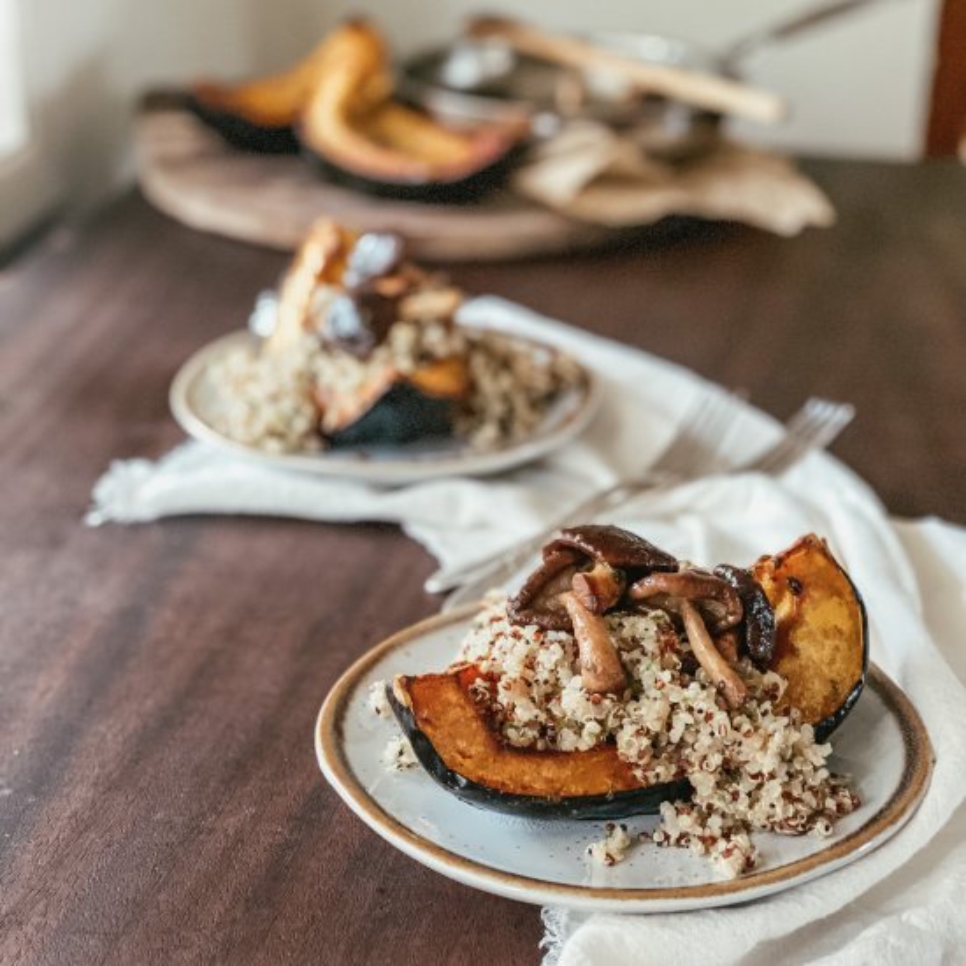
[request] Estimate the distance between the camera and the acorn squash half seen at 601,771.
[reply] 29.0 inches
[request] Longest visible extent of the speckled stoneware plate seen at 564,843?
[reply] 7.1 inches
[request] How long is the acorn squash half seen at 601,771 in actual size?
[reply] 5.6 inches
